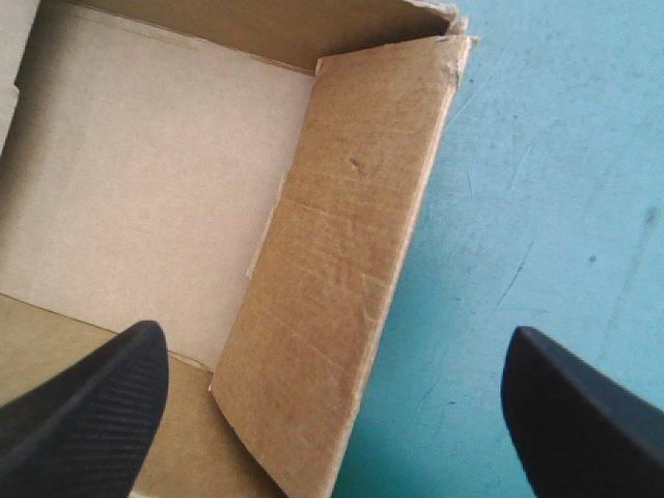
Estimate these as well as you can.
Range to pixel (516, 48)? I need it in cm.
28.6 cm.

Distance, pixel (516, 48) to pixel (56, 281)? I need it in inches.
11.6 in.

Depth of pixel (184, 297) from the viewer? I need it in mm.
294 mm.

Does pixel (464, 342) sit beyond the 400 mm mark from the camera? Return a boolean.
False

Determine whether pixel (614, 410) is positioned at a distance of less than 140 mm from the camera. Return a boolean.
True

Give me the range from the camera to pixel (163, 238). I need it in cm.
29.7 cm.

